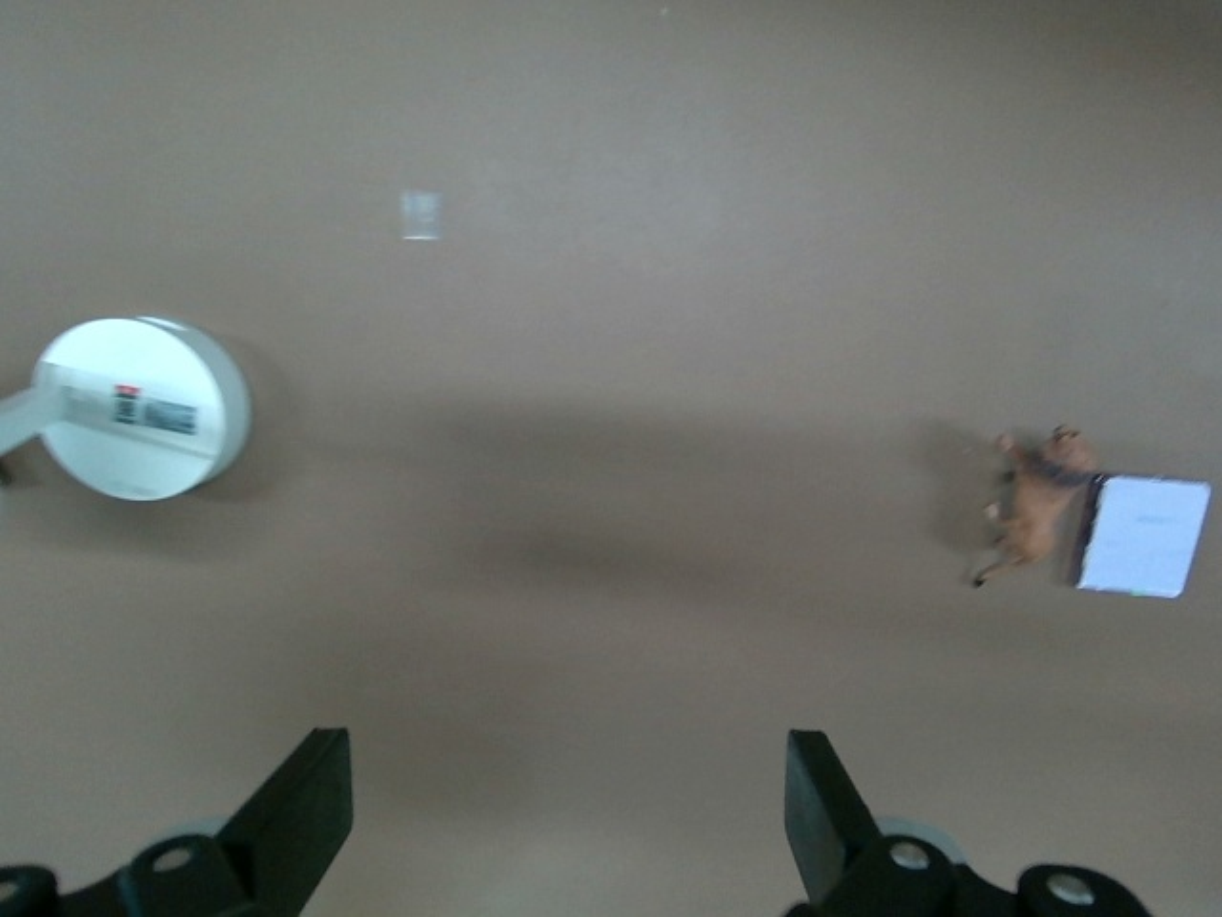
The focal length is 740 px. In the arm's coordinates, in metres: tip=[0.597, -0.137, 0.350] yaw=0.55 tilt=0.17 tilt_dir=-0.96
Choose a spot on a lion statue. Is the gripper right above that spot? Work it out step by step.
Lion statue: at (1043, 528)
Spot straight below the gripper: (595, 423)
Error right in the image ≈ 0.297 m
Error up in the image ≈ -0.069 m
Image right, in the arm's axes = (cos(yaw), sin(yaw)) = (cos(0.55), sin(0.55)) = (0.853, 0.523)
Image up, in the arm's axes = (-sin(yaw), cos(yaw)) = (-0.523, 0.853)
Move = error right × image right + error up × image up = 0.297 × (0.853, 0.523) + (-0.069) × (-0.523, 0.853) = (0.289, 0.096) m
Target = tip + move = (0.597, -0.137) + (0.289, 0.096) = (0.886, -0.041) m
Distance to move = √(0.289² + 0.096²) = 0.305 m
Lined up (within 0.02 m)? 0.305 ≥ 0.02, so no
